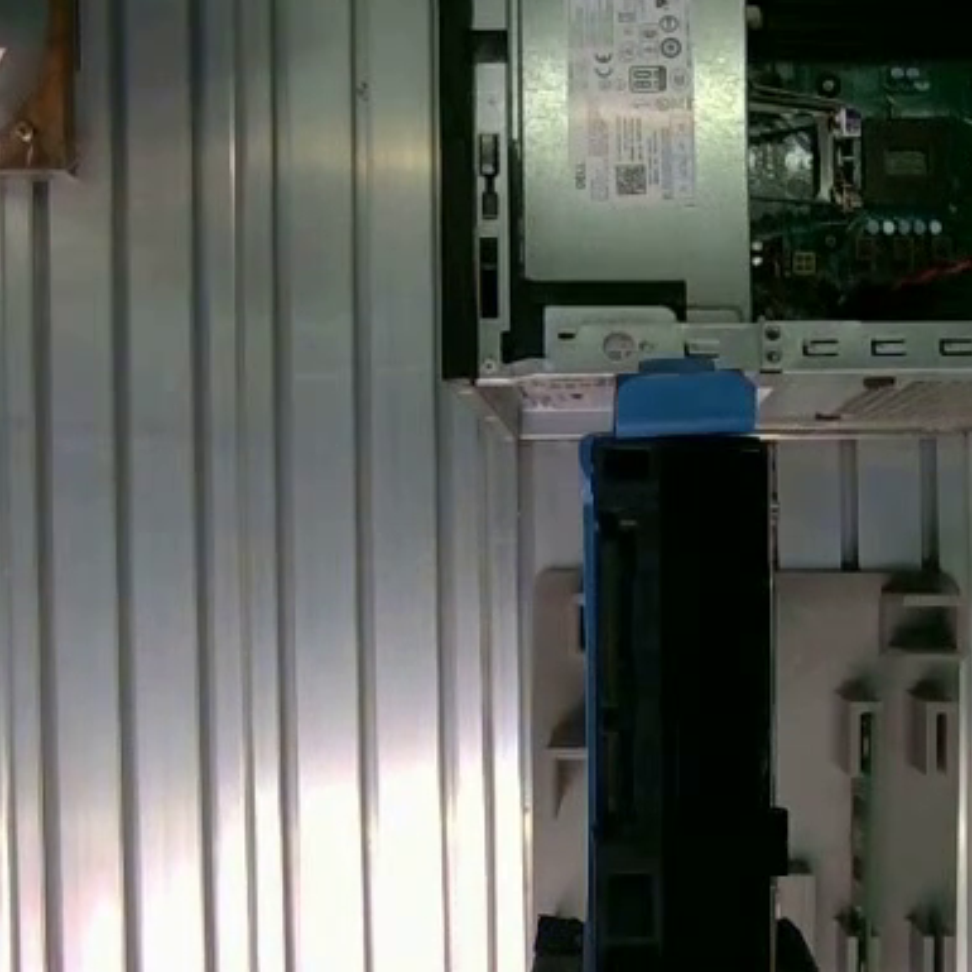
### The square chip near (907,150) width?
0.040 m.

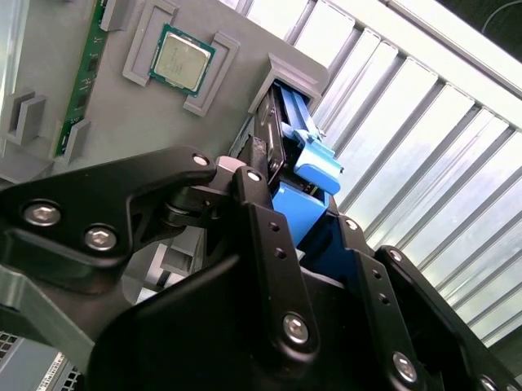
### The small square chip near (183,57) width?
0.036 m.

